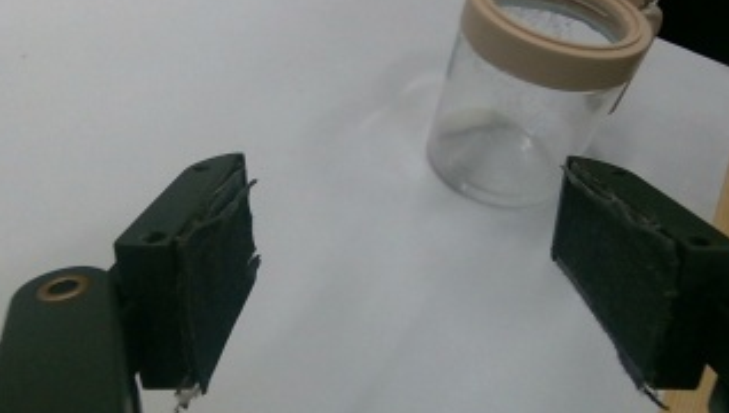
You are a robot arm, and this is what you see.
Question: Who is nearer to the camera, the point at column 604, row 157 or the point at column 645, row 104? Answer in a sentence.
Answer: Pretty sure it's the point at column 604, row 157.

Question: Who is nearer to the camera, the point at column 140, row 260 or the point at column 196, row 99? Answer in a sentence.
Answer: Pretty sure it's the point at column 140, row 260.

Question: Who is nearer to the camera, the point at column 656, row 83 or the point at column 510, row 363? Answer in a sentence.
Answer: Pretty sure it's the point at column 510, row 363.

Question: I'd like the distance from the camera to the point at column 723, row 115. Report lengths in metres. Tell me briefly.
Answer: Around 0.350 m.

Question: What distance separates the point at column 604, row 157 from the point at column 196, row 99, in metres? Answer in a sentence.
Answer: I'd say 0.245 m.

